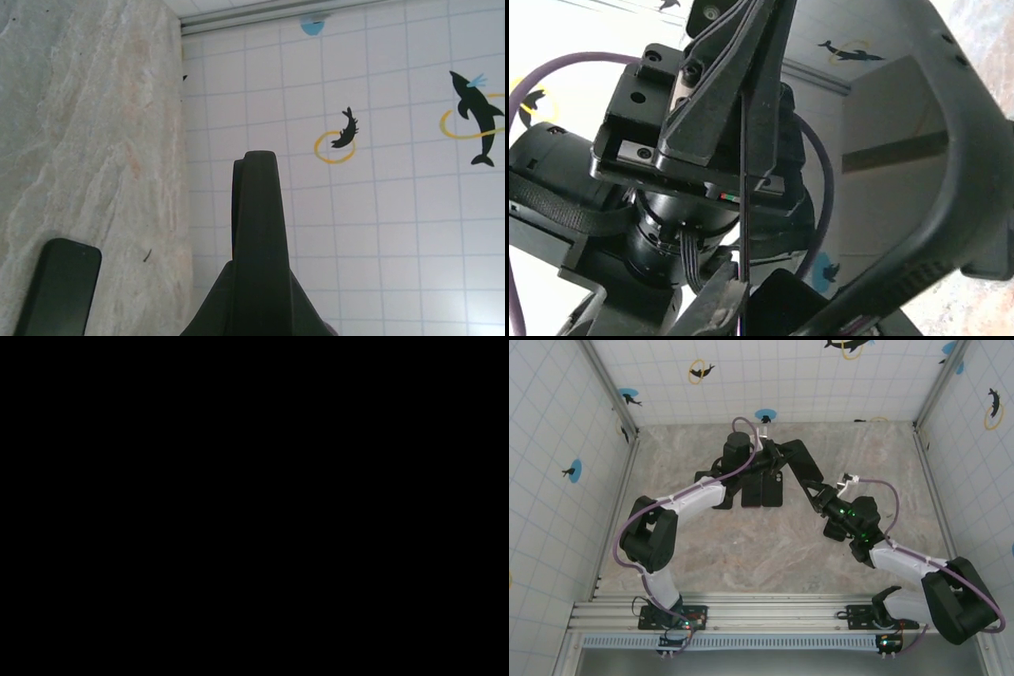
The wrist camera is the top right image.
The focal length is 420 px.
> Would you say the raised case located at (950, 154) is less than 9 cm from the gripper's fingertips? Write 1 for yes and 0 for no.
1
